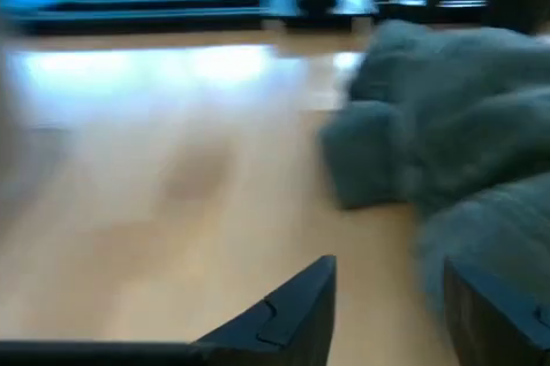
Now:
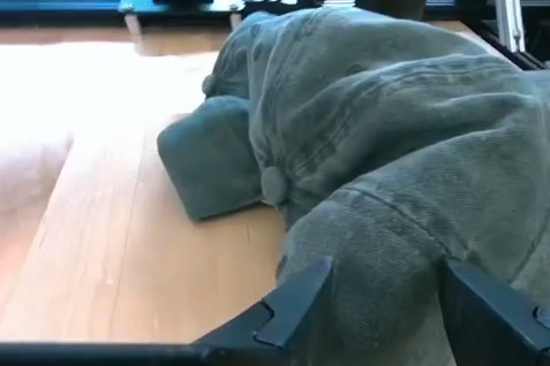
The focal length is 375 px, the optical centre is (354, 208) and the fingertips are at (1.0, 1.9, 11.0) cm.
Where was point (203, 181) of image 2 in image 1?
[353, 175]
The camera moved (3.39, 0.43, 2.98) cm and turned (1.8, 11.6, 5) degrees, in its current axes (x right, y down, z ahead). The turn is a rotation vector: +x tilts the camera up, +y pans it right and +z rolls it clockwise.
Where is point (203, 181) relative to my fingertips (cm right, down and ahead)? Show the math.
In image 1: (353, 175)
Lens distortion: small
Corrected for the turn = (353, 175) rotated by (-1.8, -11.6, -5) degrees = (274, 190)
Disparity in x = 274 - 203 = 71 px
Pixels from centre = 274 - 354 = -80 px
Depth = (focal length × move right - pixels from centre × move ahead) / disparity = (375 × 3.39 - (-80) × 2.98) / 71 = (1271.25 - (-238.4)) / 71 = 1509.65 / 71 = 21.3 cm
Right of the camera = (x - centre x) × depth / focal length = (203 - 354) × 21.3 / 375 = -8.6 cm
Down from the camera = (y - centre y) × depth / focal length = (181 - 208) × 21.3 / 375 = -1.5 cm
From the fingertips = (right, down, depth) - fingertips = (-8.6, -1.5, 21.3) - (1.0, 1.9, 11.0) = (-9.6, -3.4, 10.3) cm
Would closing now pinch that exact spot? no
